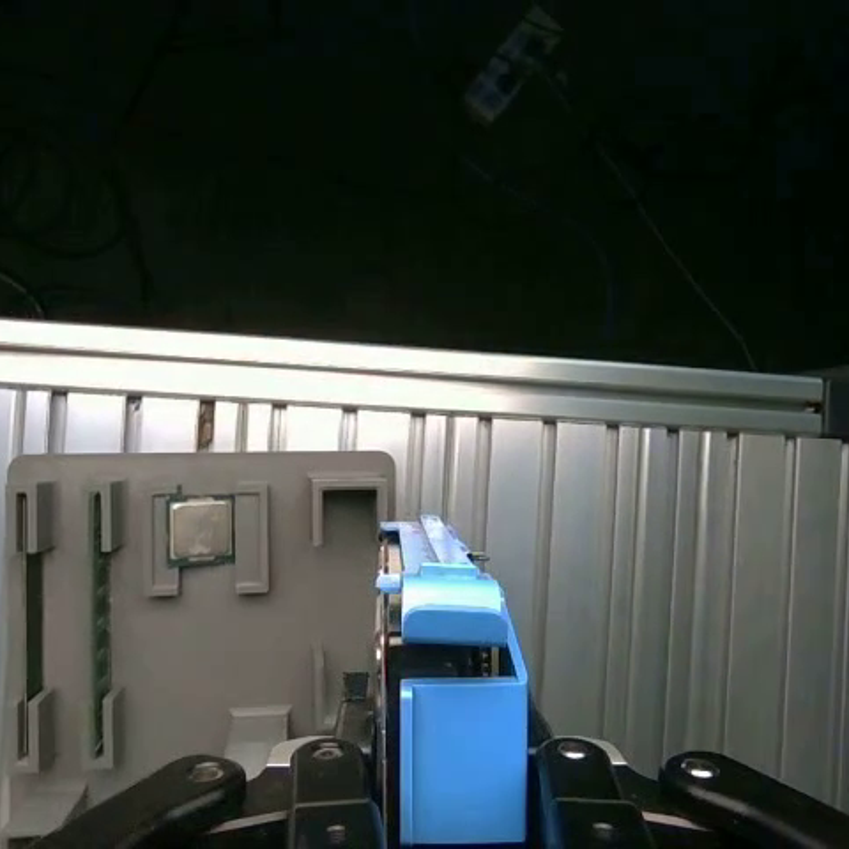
Which direction on screen, down or up, brings the grey moulded tray at pixel (195, 708) to the processor chip?
Answer:
up
From the camera's point of view, does the disk need to move closer or farther to get to the grey moulded tray at pixel (195, 708)?
Answer:
farther
From the camera's view, to reach the disk, which way must the processor chip travel horizontally?
Answer:
right
The grey moulded tray at pixel (195, 708) is fixed in place; which horizontal direction should the disk be shifted to reach it?
Answer:
left
Would the processor chip turn out too wide for fingers spreading to 2 centimeters?
Answer:
yes
Using the processor chip as the baseline, is the disk closer to the camera or farther from it?
Answer:
closer
